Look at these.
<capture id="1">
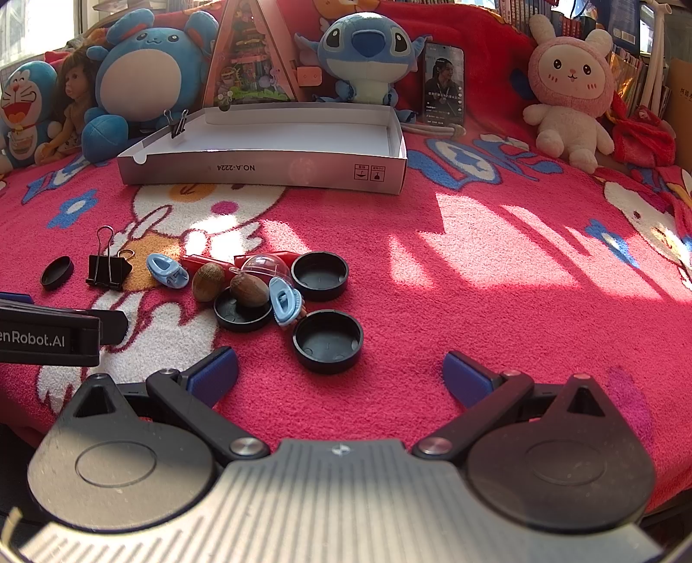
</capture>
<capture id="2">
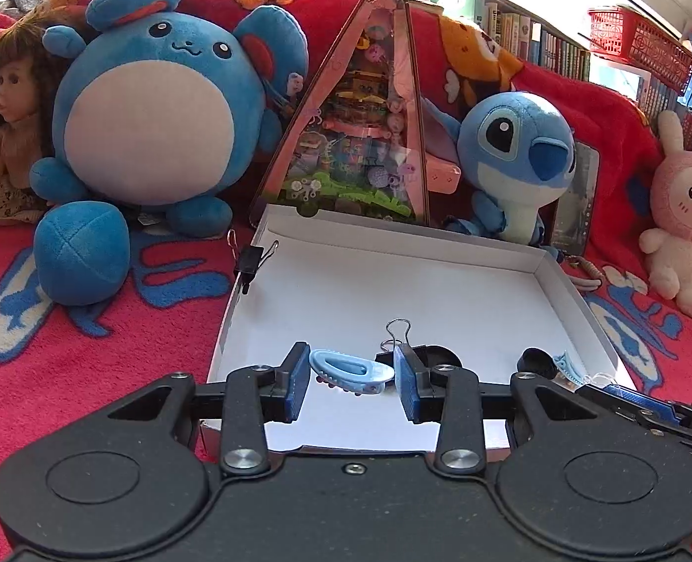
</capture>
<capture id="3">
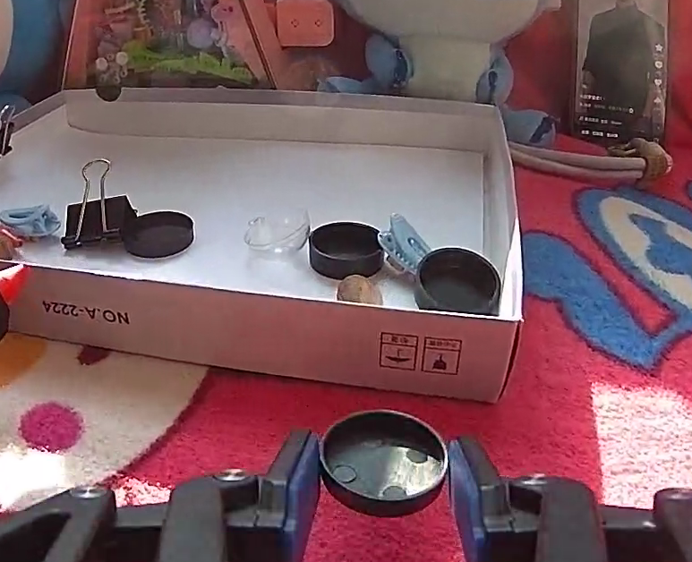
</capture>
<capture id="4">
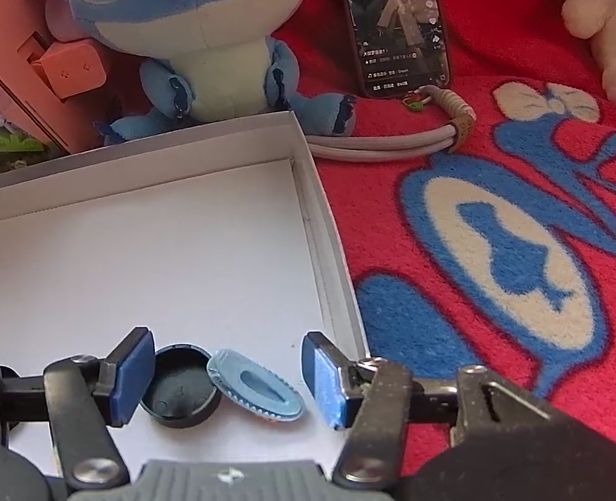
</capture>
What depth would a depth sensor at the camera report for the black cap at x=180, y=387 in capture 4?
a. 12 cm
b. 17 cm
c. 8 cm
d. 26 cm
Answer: b. 17 cm
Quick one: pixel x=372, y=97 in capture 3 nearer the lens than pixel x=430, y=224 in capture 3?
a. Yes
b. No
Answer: b. No
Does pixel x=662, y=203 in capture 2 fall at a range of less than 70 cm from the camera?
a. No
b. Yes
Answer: b. Yes
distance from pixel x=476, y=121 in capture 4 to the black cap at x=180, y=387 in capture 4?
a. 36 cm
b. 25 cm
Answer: b. 25 cm
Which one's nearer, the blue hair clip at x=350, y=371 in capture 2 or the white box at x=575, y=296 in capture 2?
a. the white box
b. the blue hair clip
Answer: b. the blue hair clip
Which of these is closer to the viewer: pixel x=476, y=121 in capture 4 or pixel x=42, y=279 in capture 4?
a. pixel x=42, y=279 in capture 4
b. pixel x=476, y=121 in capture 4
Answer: a. pixel x=42, y=279 in capture 4
